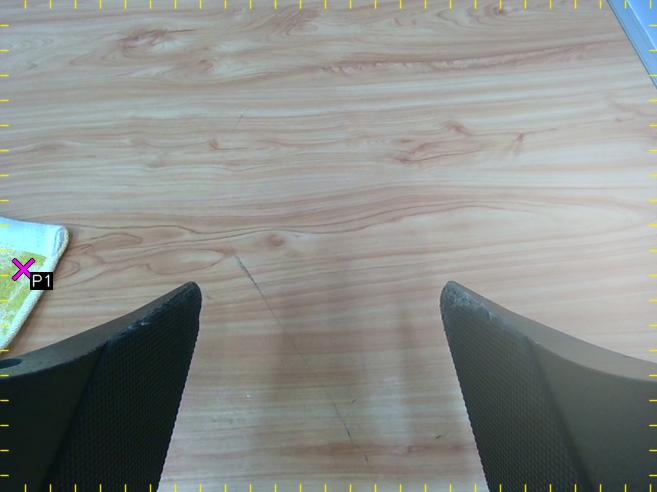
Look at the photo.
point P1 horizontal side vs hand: Left
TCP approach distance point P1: 2.0 inches
